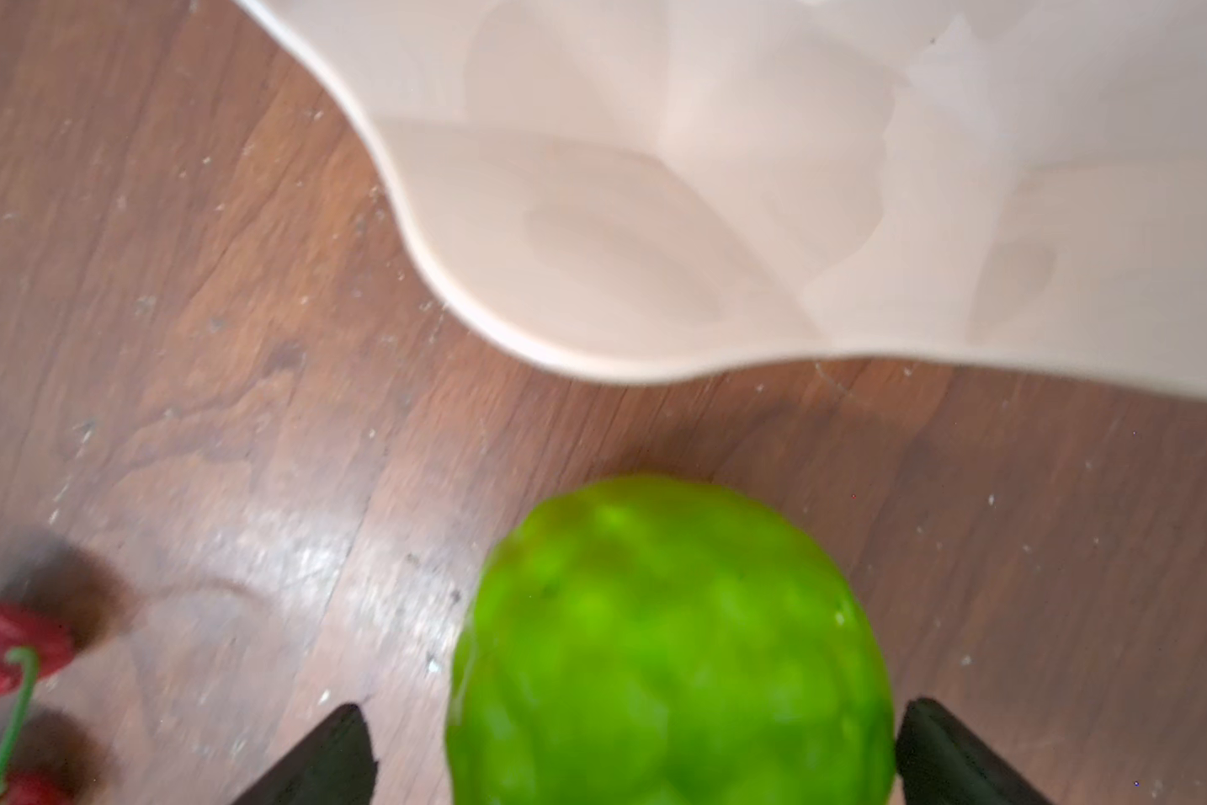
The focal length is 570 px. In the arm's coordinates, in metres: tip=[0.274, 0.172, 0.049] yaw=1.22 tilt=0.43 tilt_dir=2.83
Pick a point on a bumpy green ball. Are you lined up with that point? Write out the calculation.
Bumpy green ball: pixel (673, 685)
Where the gripper would land: (629, 734)
Error right in the picture ≈ 0.006 m
Error up in the picture ≈ 0.019 m
Picture right, in the arm's axes = (cos(yaw), sin(yaw)) = (cos(1.22), sin(1.22)) = (0.344, 0.939)
Picture up, in the arm's axes = (-sin(yaw), cos(yaw)) = (-0.939, 0.344)
Move = error right × picture right + error up × picture up = 0.006 × (0.344, 0.939) + 0.019 × (-0.939, 0.344) = (-0.016, 0.012) m
Goal = tip + move = (0.274, 0.172) + (-0.016, 0.012) = (0.258, 0.184) m
Distance to move = √((-0.016)² + 0.012²) = 0.02000 m
Lined up (within 0.02 m)? 0.02000 ≥ 0.02, so no
